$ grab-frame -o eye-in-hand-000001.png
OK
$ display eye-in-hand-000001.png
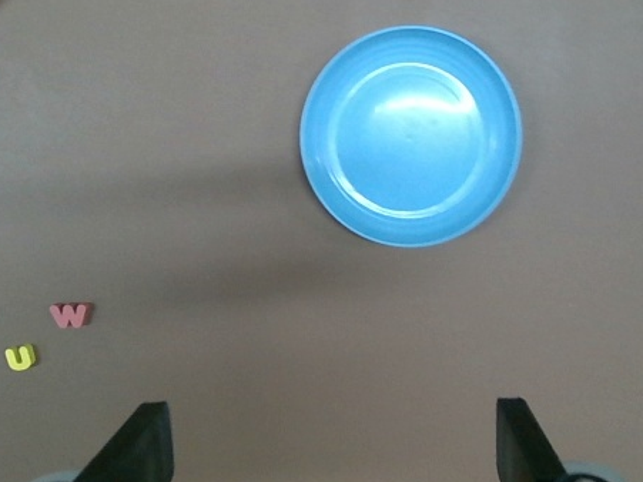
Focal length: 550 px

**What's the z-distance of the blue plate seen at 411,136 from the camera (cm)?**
49.9 cm.

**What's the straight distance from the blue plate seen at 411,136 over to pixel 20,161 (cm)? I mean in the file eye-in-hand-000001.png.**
37.4 cm.

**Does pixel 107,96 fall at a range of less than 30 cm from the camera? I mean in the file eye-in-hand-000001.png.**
No.

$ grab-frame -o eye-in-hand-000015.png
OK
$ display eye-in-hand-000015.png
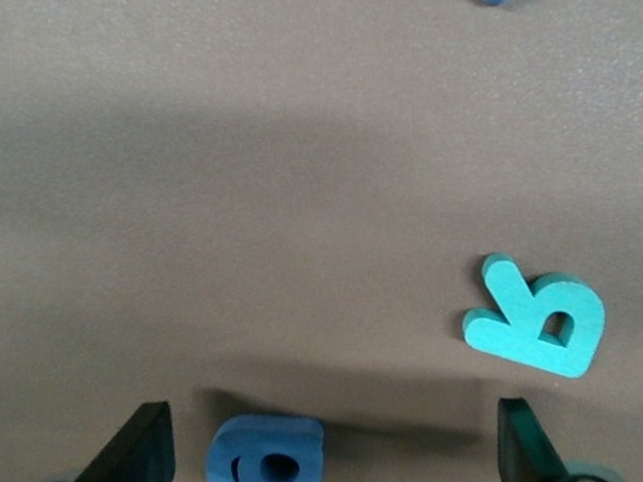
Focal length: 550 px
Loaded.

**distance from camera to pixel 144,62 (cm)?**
14.9 cm.

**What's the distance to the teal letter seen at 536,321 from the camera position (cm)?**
14.0 cm.

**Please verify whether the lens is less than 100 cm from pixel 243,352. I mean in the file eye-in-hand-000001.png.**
Yes.

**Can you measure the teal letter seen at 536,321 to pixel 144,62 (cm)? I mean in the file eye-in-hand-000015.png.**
12.4 cm.

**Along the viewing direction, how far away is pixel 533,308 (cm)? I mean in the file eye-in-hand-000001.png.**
52.9 cm.

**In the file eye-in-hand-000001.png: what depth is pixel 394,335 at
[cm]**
54.9 cm.

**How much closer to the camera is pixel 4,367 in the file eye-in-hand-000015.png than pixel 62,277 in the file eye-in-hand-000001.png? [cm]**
39.5 cm.

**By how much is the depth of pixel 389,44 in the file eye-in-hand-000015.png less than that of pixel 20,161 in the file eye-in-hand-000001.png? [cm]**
41.1 cm.

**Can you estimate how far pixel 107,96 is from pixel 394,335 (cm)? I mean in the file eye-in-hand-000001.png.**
35.7 cm.

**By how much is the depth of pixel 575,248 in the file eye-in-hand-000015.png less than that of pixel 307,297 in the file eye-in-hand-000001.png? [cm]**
40.7 cm.

